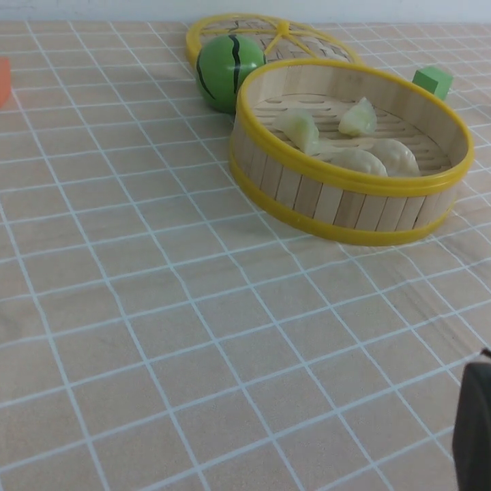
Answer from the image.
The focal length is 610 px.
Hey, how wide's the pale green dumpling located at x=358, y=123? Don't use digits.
thirty-seven millimetres
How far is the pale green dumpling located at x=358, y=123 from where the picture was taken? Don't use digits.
six hundred millimetres
